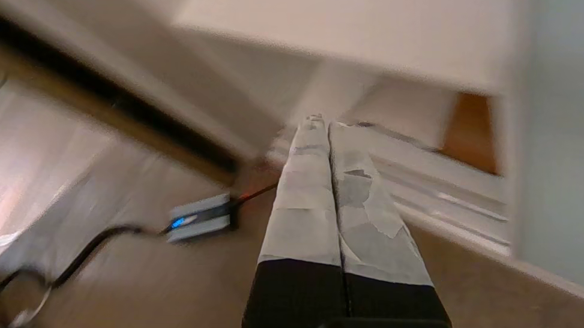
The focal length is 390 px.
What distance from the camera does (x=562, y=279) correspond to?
27.48 inches

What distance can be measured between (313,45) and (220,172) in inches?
29.26

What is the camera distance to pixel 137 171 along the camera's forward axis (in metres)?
1.413

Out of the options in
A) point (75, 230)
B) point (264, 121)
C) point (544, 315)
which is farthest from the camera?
point (75, 230)

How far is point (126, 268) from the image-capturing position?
4.190 ft

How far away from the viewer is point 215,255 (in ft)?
3.723

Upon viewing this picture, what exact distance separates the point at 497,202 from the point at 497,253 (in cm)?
10.0

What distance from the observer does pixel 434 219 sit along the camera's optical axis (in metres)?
0.831

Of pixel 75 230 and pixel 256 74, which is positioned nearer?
pixel 256 74

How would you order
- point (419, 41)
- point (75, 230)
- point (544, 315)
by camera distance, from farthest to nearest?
point (75, 230) → point (544, 315) → point (419, 41)

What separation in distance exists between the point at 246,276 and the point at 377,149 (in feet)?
1.624

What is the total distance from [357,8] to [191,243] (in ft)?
3.002

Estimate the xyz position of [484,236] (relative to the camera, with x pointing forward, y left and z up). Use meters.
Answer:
(0.776, -0.387, -0.145)

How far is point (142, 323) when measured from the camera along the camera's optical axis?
3.834ft

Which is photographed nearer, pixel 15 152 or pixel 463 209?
pixel 463 209

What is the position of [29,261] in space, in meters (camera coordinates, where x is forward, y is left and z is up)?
(1.531, 1.052, -0.388)

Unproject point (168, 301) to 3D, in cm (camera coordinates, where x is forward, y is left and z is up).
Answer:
(115.3, 36.7, -41.1)

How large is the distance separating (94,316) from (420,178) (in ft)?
3.694

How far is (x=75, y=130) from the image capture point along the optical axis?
67.00 inches

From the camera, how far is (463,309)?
2.672 ft

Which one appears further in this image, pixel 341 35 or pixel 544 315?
pixel 544 315

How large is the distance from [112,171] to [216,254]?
0.634 meters

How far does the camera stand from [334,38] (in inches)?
19.81
